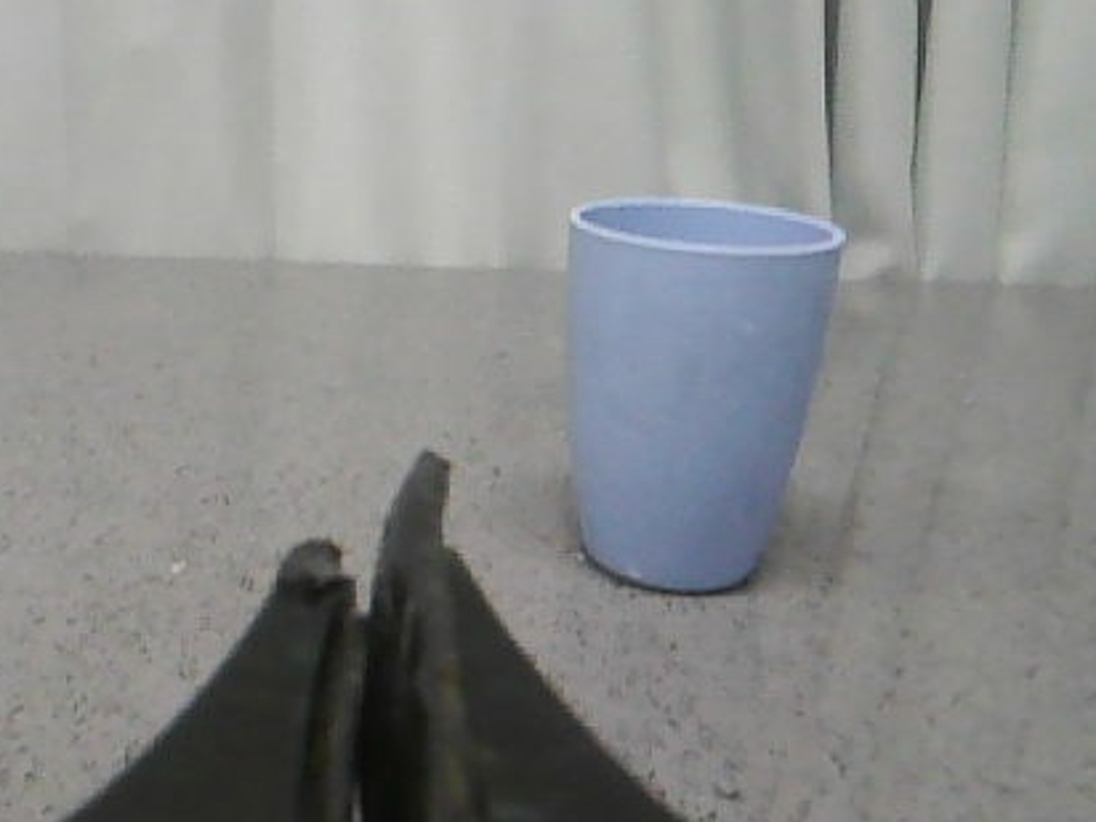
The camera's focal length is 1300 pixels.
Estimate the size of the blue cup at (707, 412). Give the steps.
Physical span ≈ 12.2 cm
Edges: (707, 203), (707, 589)
Span in the image = 589 - 203 = 386 px
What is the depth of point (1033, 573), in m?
0.41
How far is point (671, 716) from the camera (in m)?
0.33
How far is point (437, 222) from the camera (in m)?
0.80
